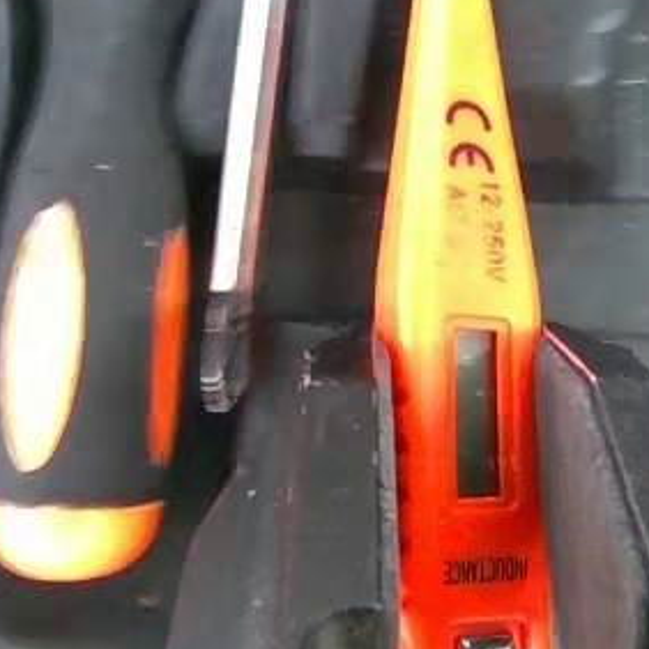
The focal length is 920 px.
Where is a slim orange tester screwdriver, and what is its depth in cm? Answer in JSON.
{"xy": [449, 420], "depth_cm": 9.0}
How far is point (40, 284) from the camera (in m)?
0.110
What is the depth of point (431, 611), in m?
0.087
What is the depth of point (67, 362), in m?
0.109
